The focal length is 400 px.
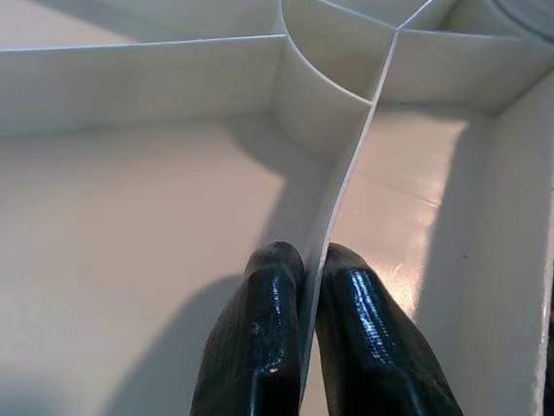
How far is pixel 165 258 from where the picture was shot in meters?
0.116

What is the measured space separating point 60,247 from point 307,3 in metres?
0.107

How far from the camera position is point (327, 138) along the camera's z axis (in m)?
0.127

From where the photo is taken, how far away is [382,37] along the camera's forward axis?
129 millimetres

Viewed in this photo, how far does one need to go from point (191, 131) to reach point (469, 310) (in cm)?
10.4

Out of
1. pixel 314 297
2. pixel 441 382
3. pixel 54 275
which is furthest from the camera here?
pixel 54 275

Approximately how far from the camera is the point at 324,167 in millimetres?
134

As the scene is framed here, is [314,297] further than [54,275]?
No

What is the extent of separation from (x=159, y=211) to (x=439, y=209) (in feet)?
0.298

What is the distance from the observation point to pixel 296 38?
0.452 feet

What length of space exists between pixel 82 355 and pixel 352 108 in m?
0.099

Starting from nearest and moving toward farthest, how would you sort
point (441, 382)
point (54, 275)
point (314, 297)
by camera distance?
point (441, 382), point (314, 297), point (54, 275)

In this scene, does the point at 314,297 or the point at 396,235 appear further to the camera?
the point at 396,235

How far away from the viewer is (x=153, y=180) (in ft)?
0.421

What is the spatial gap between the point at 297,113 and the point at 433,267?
2.53 inches

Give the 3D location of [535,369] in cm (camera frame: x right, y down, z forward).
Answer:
(5.3, 3.3, 8.3)

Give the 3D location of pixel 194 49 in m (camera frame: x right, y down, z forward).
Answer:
(-0.024, -0.047, 0.117)

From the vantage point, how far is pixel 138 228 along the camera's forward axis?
12.0 centimetres

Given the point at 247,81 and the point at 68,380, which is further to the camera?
the point at 247,81

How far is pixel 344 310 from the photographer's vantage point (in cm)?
7.1

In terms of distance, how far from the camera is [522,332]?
0.297ft

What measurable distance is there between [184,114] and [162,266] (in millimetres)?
55

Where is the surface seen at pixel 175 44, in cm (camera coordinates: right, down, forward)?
(-2.9, -4.7, 11.5)
